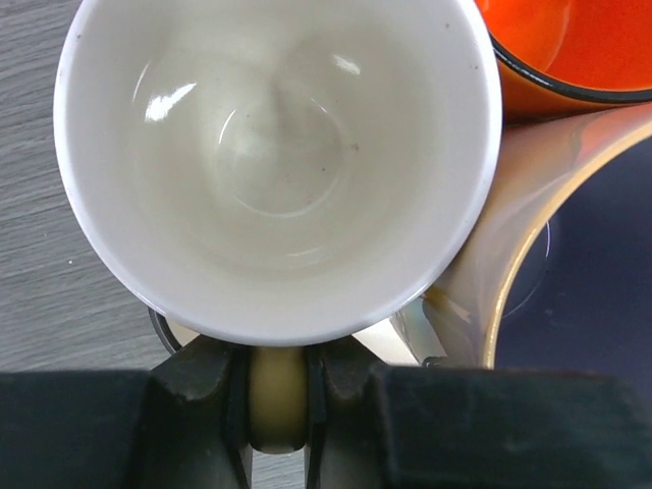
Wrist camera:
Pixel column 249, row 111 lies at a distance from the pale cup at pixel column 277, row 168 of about 19 millimetres.
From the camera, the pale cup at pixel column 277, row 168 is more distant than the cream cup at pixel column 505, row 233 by 55 millimetres.
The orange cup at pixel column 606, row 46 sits 162 millimetres from the camera.
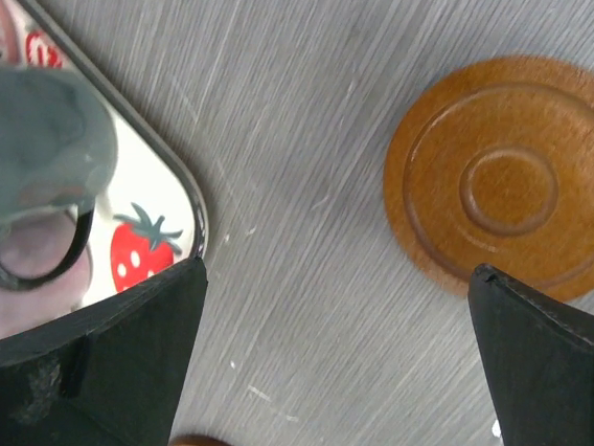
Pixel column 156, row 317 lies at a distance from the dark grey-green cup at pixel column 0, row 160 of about 151 millimetres.
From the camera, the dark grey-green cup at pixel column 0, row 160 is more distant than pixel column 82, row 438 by 133 millimetres.
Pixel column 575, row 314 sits 93 millimetres from the camera.
